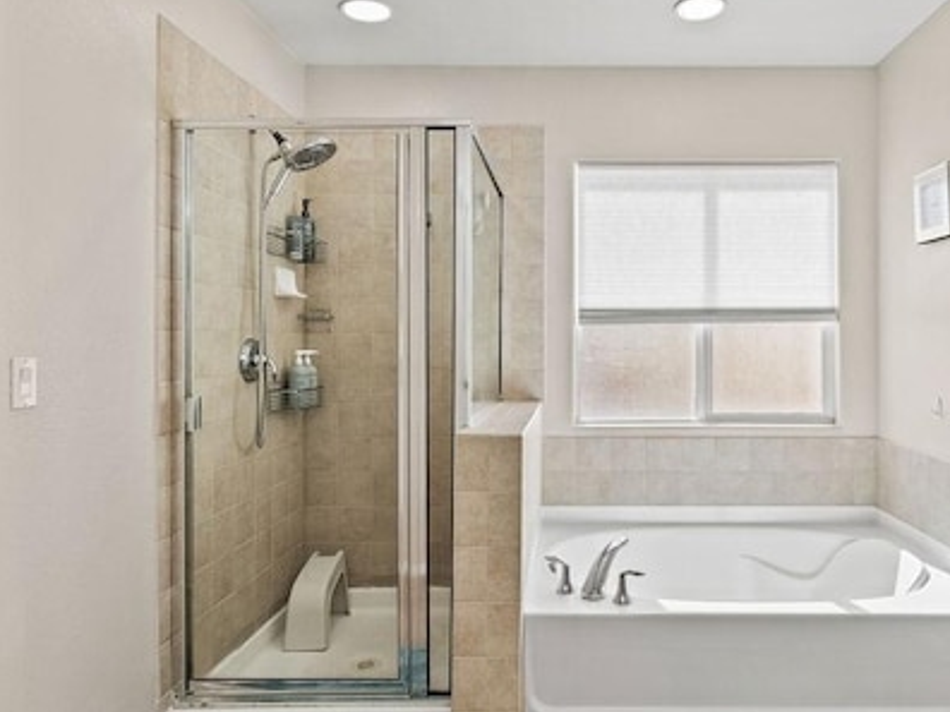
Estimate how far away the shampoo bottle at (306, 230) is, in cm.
240.6
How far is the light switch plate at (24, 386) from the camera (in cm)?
177.0
